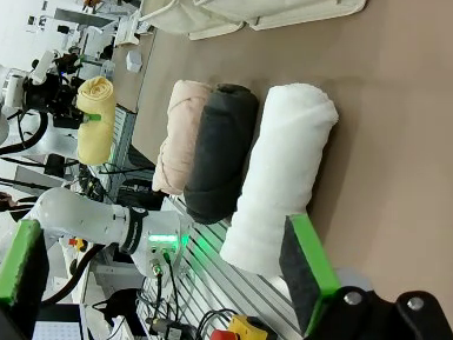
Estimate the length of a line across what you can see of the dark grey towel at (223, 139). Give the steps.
True size ≈ 20.6 cm
Endpoints: (205, 222), (236, 86)
Apparent size = √((236 − 205)² + (222 − 86)²) = 139 px
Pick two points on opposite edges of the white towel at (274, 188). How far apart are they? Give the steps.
True size ≈ 20.9 cm
Endpoints: (248, 269), (309, 85)
Apparent size = √((309 − 248)² + (269 − 85)²) = 194 px
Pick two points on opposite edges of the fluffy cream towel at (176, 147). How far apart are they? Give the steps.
True size ≈ 20.7 cm
Endpoints: (165, 191), (194, 81)
Apparent size = √((194 − 165)² + (191 − 81)²) = 114 px
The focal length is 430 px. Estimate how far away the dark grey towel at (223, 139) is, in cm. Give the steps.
Depth = focal length × true size / apparent size = 430 × 20.6 / 139 = 63.7 cm
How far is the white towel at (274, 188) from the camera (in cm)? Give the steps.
Depth = focal length × true size / apparent size = 430 × 20.9 / 194 = 46.3 cm
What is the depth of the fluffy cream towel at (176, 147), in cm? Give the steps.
Depth = focal length × true size / apparent size = 430 × 20.7 / 114 = 78.1 cm
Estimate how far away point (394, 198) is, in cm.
36.0
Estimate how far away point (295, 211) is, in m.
0.445
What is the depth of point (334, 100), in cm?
47.5
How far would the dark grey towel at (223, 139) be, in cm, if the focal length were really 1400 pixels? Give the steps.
Depth = focal length × true size / apparent size = 1400 × 20.6 / 139 = 207.5 cm
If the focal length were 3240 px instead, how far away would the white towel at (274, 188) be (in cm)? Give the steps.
Depth = focal length × true size / apparent size = 3240 × 20.9 / 194 = 349.1 cm
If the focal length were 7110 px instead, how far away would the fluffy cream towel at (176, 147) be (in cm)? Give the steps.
Depth = focal length × true size / apparent size = 7110 × 20.7 / 114 = 1291.0 cm
